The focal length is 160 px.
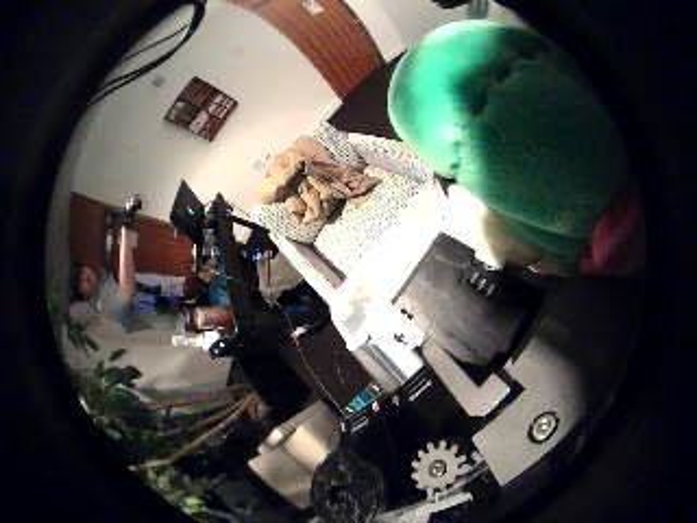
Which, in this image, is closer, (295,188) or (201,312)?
(201,312)

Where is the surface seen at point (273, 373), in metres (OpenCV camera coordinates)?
(-0.638, 1.031, 1.192)

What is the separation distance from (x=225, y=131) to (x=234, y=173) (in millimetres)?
529

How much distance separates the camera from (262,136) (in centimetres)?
159.3

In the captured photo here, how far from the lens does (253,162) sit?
172.5 centimetres

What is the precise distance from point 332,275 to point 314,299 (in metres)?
0.442

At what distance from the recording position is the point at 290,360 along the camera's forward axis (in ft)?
4.500

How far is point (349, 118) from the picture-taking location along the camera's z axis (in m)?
1.692

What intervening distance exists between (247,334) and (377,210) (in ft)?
2.759

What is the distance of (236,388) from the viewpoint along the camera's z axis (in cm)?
93.8

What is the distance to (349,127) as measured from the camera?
1653 millimetres

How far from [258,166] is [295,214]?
1660 millimetres

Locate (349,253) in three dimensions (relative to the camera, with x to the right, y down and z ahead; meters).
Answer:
(0.022, -0.019, 0.850)

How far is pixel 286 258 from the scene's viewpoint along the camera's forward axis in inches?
45.86

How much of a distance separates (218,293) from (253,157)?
182.9 cm

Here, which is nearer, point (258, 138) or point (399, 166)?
point (399, 166)

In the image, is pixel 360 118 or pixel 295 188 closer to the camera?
pixel 295 188

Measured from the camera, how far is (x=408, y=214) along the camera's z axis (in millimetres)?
226

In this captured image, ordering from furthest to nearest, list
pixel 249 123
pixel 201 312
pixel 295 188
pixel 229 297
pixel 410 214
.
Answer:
pixel 249 123
pixel 295 188
pixel 229 297
pixel 201 312
pixel 410 214

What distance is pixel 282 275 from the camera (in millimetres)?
1151

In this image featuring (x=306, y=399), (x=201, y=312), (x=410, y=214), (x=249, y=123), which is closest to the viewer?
(x=410, y=214)

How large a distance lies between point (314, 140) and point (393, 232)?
74.9 centimetres

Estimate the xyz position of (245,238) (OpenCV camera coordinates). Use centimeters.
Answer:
(-149.8, -28.3, 221.6)
